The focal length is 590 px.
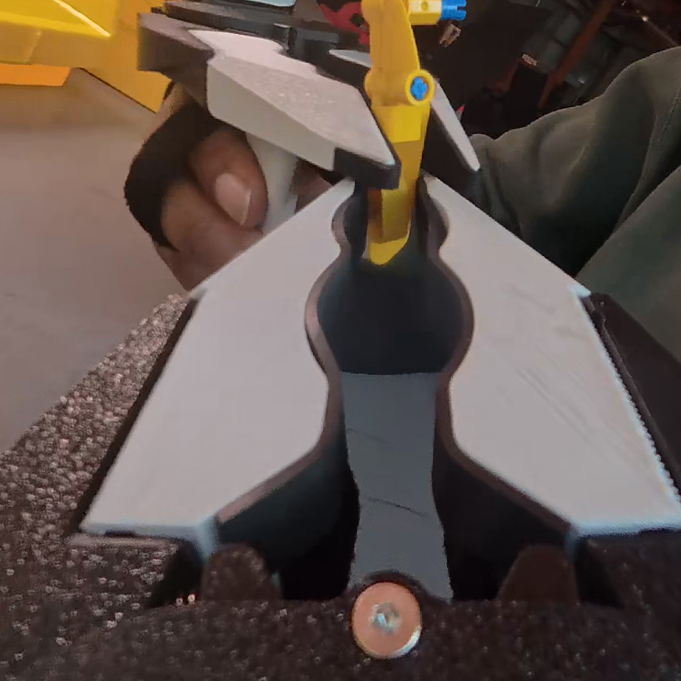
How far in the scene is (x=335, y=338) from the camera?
31.3cm

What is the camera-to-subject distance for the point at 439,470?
83 millimetres

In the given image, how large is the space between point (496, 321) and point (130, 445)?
53 mm

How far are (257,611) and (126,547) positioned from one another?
0.018 meters

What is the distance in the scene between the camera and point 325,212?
0.116 metres

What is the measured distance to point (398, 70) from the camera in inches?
4.55

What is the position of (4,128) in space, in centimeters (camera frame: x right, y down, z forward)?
(-19.1, -12.4, 34.6)

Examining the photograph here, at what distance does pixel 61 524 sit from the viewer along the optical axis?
0.071 m

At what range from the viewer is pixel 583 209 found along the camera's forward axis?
0.384m

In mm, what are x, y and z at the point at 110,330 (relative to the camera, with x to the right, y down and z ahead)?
(-96, -8, 267)

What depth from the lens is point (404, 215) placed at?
5.12 inches

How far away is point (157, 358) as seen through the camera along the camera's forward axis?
8.9cm

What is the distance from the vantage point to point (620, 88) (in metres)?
0.354

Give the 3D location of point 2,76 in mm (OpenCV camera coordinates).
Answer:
(-210, -168, 374)
